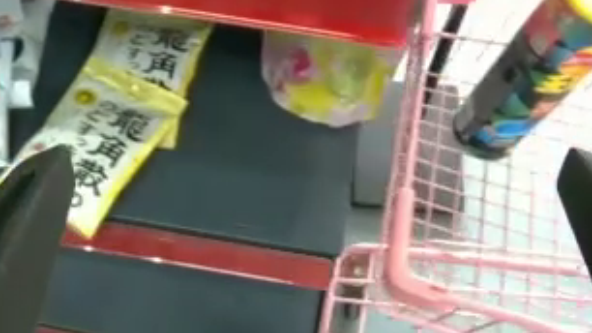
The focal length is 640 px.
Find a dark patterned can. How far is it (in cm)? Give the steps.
Pixel: (529, 55)
Opposite edges: (523, 26), (576, 85)
Size in the image = sqrt((576 - 523)^2 + (85 - 26)^2) = 79 px
True size ≈ 6.4 cm
Depth = focal length * true size / size in the image = 640 * 6.4 / 79 = 51.8 cm
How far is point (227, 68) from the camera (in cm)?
75.3
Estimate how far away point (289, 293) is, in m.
1.031
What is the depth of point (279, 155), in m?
0.712
